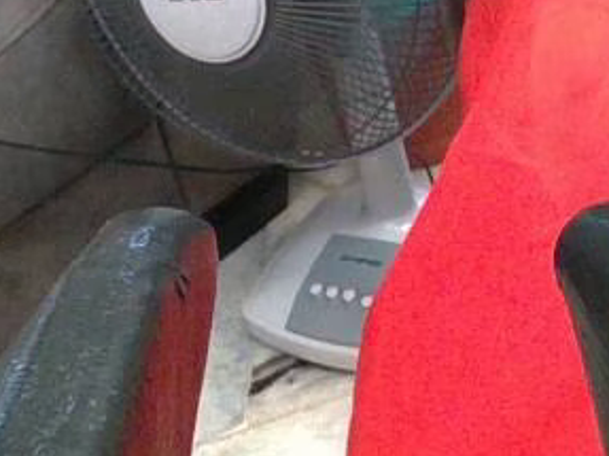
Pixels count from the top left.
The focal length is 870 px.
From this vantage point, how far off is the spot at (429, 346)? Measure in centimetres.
It's 35.1 centimetres away.
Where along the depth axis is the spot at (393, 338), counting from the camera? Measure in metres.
Somewhere near 0.373 metres.
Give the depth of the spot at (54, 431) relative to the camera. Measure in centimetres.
I'd estimate 6.1 centimetres.
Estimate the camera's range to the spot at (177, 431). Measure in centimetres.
8.3 centimetres or so.
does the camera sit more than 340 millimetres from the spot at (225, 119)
yes
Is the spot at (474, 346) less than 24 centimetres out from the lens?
no
